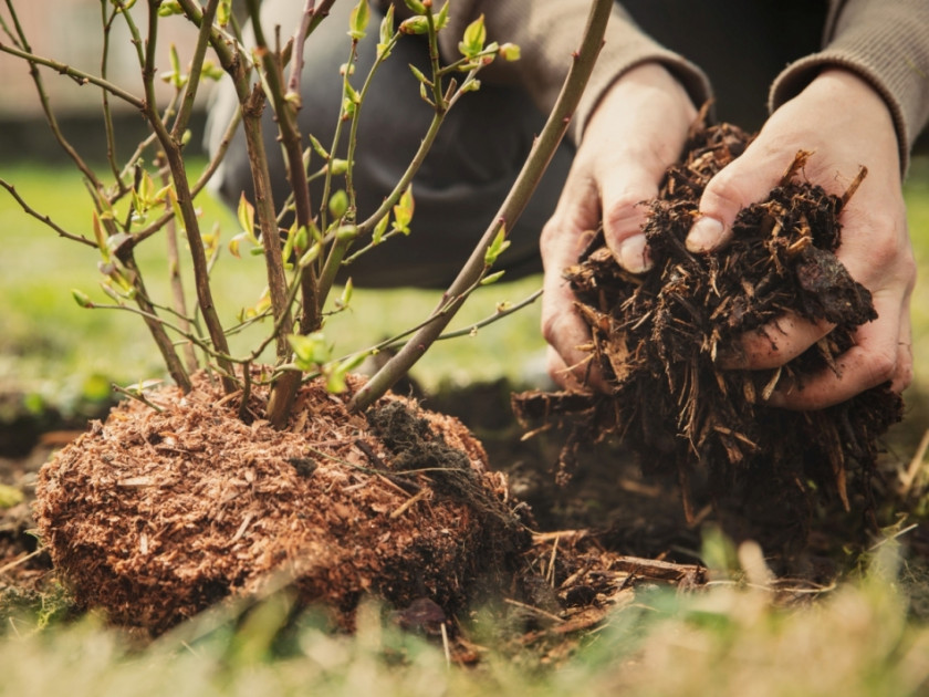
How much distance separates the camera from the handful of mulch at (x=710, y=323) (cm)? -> 59.3 cm
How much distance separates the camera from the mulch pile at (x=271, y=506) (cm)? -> 54.5 cm
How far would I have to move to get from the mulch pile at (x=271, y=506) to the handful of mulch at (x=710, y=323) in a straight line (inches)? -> 8.8 in
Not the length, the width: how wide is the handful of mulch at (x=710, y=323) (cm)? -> 18.3 cm
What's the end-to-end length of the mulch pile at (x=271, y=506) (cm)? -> 21.6 cm
